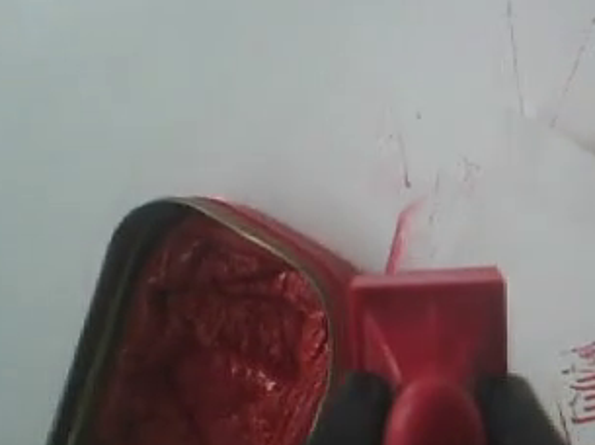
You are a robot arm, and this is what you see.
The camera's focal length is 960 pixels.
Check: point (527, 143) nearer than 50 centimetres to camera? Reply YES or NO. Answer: YES.
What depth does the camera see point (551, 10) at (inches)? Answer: 8.8 inches.
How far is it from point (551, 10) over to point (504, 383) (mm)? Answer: 136 millimetres.
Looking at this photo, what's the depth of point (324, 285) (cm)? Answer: 24.9 centimetres.
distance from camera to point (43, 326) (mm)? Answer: 330 millimetres.
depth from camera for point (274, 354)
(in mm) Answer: 266 millimetres.
